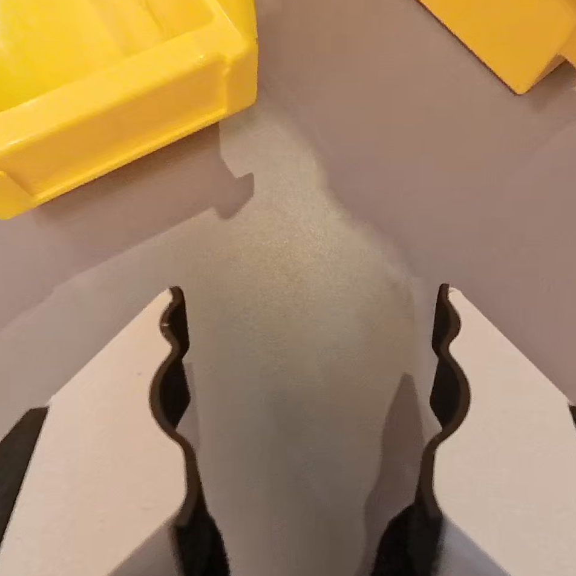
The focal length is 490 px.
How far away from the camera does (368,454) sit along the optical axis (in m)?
0.169

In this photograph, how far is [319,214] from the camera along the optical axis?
201mm

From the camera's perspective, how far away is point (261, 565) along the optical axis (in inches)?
6.15

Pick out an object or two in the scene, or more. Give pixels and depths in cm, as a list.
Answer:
- white table (553, 264): 19.6 cm

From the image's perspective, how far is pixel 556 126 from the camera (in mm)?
218

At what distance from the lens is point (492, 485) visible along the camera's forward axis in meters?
0.071

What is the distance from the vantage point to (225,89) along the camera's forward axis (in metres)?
0.173

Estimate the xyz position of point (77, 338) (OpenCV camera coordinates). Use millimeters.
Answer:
(-76, 20, 182)

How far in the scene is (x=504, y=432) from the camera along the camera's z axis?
8.1 cm

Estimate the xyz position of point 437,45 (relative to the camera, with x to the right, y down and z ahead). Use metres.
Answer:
(0.069, -0.107, 0.231)

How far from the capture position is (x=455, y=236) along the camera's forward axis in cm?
19.9
